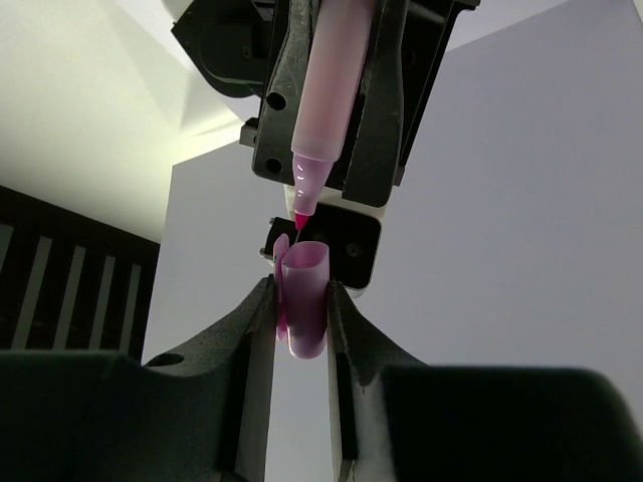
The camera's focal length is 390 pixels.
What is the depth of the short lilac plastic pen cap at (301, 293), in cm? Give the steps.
Real size ≈ 4.3 cm
Edge pixels: (301, 242), (301, 357)
Apparent size = 357 - 242 = 115 px
Depth = focal length × real size / apparent size = 390 × 4.3 / 115 = 14.6 cm
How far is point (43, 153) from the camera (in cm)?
108.3
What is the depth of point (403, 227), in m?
0.795
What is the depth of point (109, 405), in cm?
3.7
